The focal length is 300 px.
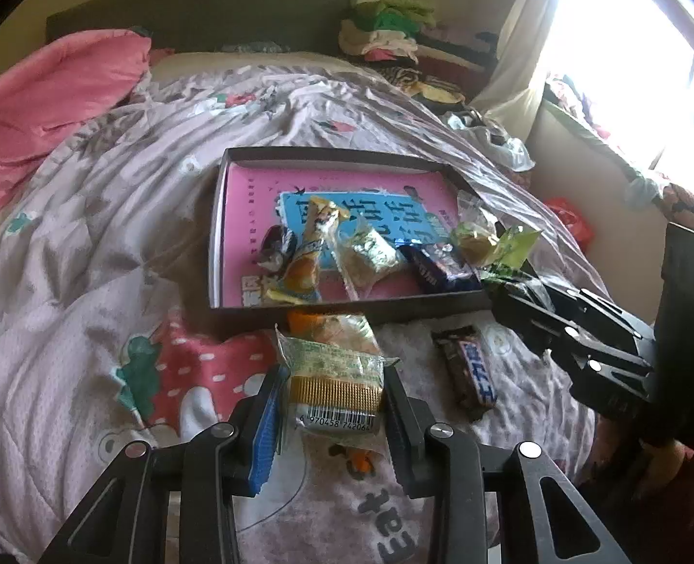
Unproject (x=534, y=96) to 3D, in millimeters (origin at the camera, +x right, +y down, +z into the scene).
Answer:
(1107, -1106, 1248)

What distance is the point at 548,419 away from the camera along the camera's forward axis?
0.639 feet

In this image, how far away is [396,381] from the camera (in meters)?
0.10

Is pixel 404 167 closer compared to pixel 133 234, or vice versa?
pixel 133 234

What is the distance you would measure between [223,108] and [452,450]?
60.5 cm

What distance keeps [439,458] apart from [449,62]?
1.94 meters

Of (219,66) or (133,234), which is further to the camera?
(219,66)

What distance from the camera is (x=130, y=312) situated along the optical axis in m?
0.18

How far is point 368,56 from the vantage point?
1297 mm

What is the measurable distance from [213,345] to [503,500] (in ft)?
0.54

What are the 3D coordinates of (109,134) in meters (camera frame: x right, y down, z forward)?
(-0.384, -0.251, 0.330)

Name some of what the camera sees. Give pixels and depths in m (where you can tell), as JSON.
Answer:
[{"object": "orange-tinted packet", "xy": [327, 326], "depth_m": 0.179}, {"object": "shallow dark box", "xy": [341, 304], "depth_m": 0.189}, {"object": "quilt", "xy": [75, 266]}, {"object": "clear biscuit packet", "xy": [334, 377]}]

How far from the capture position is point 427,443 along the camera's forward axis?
7.4cm

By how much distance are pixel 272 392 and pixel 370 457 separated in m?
0.11

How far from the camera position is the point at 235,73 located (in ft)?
2.13

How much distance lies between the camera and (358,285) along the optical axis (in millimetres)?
221

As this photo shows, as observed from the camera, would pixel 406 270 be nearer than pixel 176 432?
No

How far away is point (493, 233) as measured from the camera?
0.878 feet
